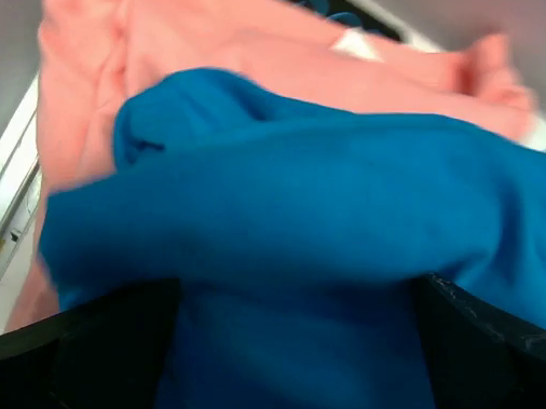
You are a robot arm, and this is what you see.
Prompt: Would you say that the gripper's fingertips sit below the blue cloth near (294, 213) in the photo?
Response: Yep

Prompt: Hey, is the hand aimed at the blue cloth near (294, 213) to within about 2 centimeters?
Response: Nope

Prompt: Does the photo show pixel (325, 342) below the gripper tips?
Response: Yep

